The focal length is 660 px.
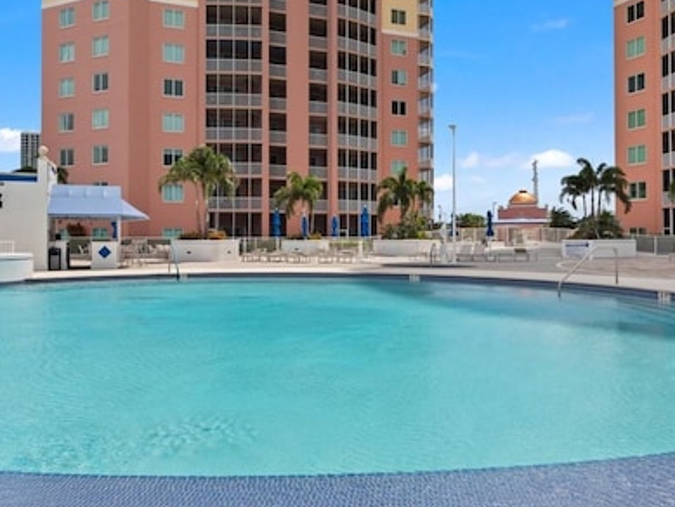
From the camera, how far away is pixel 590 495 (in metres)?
3.59

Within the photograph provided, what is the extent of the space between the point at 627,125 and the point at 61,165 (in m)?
40.3

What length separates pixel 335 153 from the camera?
1983 inches

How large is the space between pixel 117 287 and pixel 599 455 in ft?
56.4

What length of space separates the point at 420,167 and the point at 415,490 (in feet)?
180

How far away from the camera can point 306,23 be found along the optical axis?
49.2 meters

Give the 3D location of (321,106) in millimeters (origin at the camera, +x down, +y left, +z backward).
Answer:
(-11383, 1242, -50466)

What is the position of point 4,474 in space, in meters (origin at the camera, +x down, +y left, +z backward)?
(1.30, 1.96, -3.81)

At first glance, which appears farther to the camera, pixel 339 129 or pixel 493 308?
pixel 339 129

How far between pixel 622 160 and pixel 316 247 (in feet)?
81.0

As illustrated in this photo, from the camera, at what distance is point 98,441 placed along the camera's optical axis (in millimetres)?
5750

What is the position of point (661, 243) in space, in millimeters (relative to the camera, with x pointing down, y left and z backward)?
(-555, -17645, -36672)

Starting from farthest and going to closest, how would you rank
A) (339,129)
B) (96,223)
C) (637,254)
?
(339,129) > (96,223) > (637,254)

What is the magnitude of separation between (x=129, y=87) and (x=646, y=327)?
127 ft

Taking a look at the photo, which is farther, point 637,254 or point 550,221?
point 550,221

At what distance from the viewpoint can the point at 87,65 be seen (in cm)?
4466

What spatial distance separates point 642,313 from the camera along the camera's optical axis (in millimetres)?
14281

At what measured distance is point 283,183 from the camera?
161ft

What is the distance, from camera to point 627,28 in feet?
155

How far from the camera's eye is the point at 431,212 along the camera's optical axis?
55725 millimetres

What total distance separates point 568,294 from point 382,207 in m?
28.4

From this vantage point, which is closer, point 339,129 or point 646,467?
point 646,467

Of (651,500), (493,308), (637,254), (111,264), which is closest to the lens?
(651,500)
